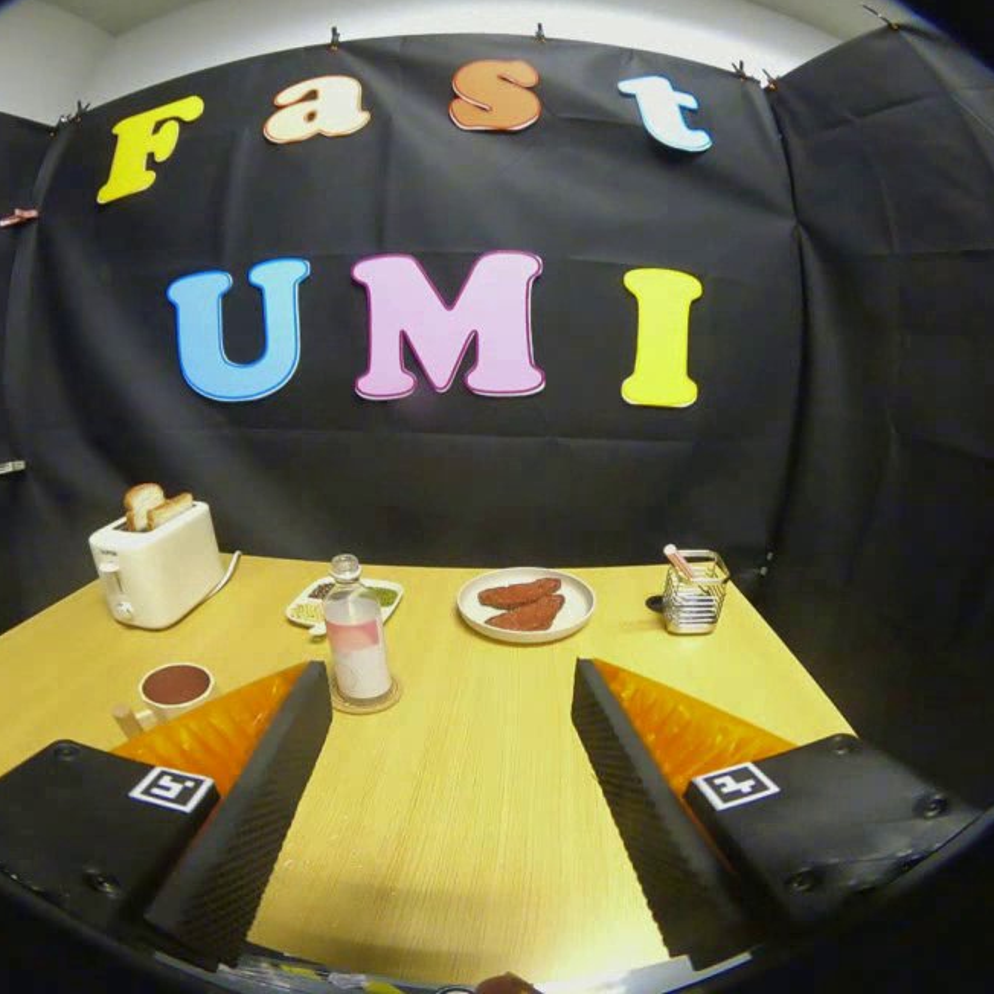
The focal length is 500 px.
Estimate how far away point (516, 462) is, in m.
0.965
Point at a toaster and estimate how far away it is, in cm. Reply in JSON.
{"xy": [160, 564], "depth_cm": 62.7}
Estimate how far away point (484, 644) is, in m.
0.628
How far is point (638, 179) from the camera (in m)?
0.843
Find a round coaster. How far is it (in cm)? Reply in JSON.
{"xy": [383, 702], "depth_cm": 49.5}
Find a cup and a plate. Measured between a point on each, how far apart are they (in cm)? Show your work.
Cup: pixel (180, 683), depth ≈ 39.6 cm
Plate: pixel (580, 599), depth ≈ 70.7 cm
Gap across the image ≈ 45.8 cm
Depth gap = 70.7 − 39.6 = 31.1 cm
Straight-line distance = √(gap across the image² + depth gap²) = √(45.8² + 31.1²) = 55.4 cm
